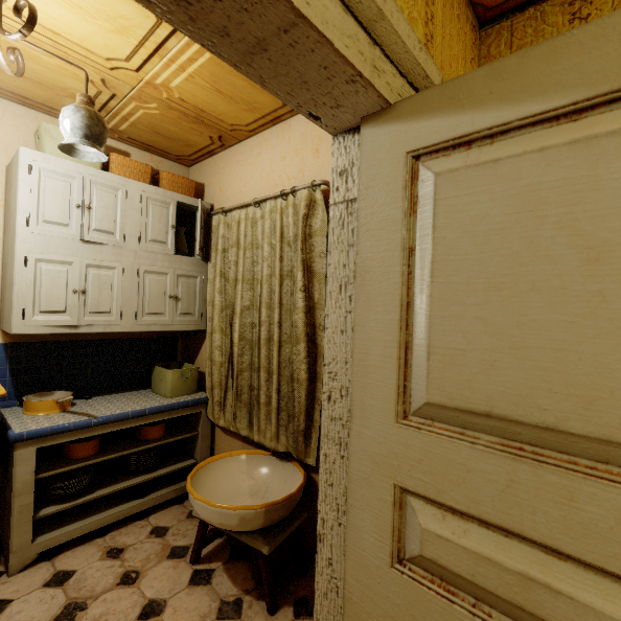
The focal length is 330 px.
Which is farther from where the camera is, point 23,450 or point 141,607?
point 23,450

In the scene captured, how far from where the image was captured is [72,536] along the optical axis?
210 centimetres

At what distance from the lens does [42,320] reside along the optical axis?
6.74 ft

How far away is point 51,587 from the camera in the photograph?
1828mm

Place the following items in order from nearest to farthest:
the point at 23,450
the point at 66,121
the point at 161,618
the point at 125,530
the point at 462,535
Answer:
the point at 462,535 < the point at 66,121 < the point at 161,618 < the point at 23,450 < the point at 125,530

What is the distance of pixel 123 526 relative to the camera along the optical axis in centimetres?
235

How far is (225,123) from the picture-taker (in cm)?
247

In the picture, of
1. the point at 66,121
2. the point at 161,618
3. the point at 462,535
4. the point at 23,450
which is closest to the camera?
the point at 462,535

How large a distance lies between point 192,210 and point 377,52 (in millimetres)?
2490

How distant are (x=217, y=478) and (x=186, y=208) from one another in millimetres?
2174

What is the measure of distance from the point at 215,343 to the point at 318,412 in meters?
1.13

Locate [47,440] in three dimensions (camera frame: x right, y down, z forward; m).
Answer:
(-1.57, 0.78, 1.99)

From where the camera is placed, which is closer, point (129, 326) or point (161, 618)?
point (161, 618)

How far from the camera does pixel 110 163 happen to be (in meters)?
2.44

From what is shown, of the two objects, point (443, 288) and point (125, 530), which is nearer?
point (443, 288)

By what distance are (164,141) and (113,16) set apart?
1239mm

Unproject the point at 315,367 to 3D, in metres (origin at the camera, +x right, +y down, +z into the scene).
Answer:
(0.03, 0.34, 2.02)

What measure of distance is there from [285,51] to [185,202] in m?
2.29

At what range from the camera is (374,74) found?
81cm

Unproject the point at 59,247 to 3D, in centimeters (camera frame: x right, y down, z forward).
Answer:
(-161, -40, 212)

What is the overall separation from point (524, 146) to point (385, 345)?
0.53 meters

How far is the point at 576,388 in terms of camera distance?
0.63 metres

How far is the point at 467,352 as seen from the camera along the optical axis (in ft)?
2.46
